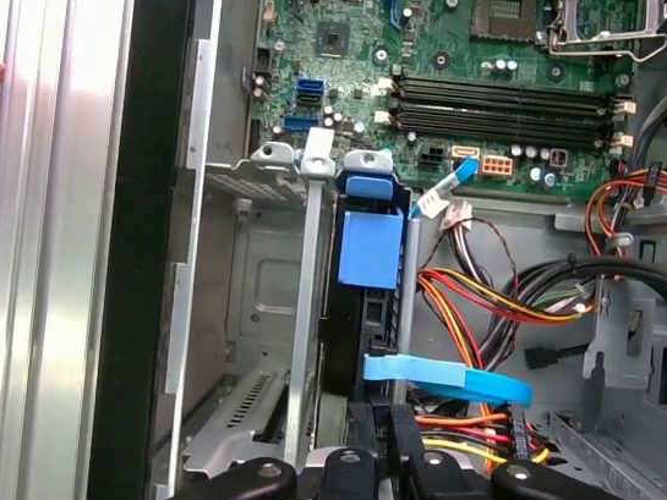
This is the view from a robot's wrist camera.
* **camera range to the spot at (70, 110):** 13.4 in
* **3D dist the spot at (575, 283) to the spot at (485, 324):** 2.6 in
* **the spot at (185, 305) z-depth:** 6.6 in
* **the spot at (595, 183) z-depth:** 12.1 in
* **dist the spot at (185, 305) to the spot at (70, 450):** 10.0 in
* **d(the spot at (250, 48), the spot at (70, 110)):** 5.5 in
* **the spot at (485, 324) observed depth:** 12.8 in
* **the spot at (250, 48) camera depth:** 11.9 in
